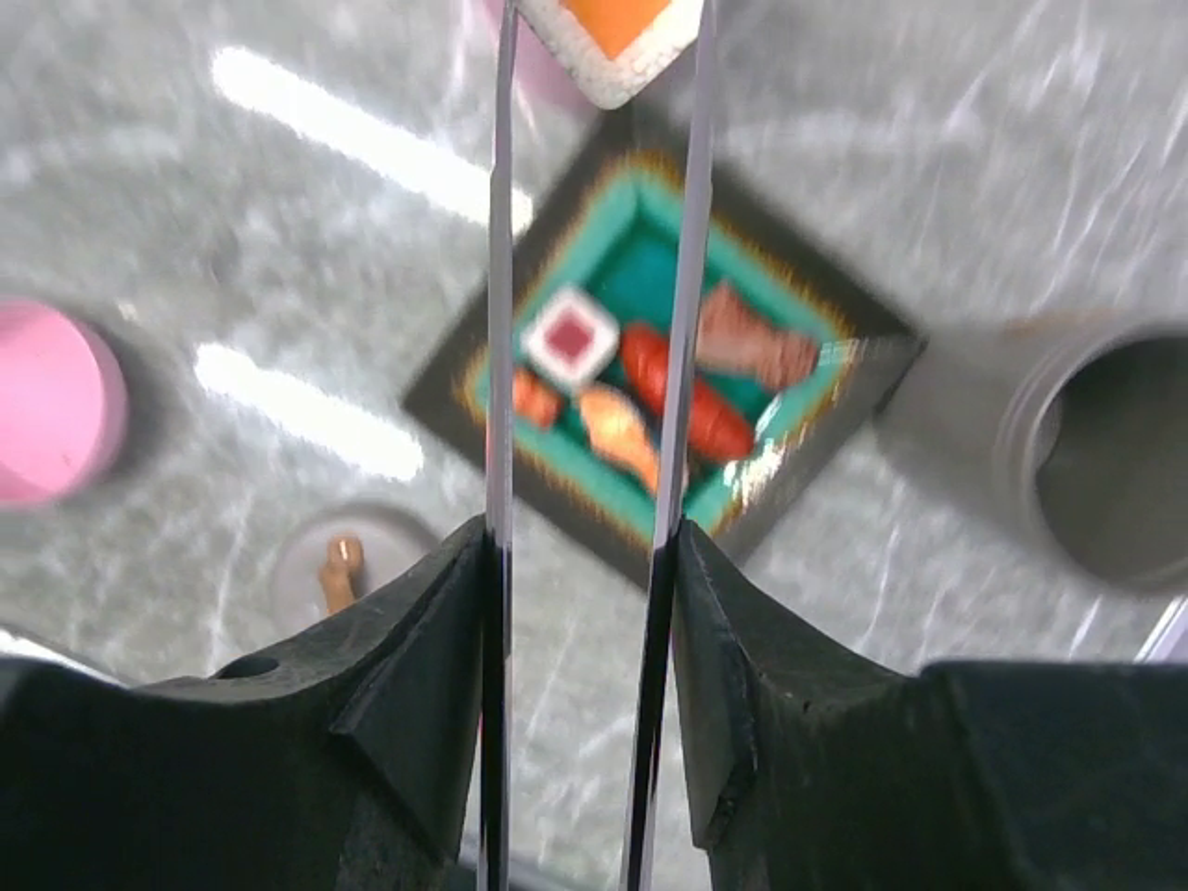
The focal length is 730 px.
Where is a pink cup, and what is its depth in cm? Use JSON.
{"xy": [64, 394], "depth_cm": 41.5}
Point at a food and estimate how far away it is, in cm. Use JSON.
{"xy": [739, 342], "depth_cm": 39.3}
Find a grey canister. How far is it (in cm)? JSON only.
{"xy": [1086, 483], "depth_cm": 36.9}
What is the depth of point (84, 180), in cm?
40.7
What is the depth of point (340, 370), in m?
0.420
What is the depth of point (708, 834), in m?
0.085
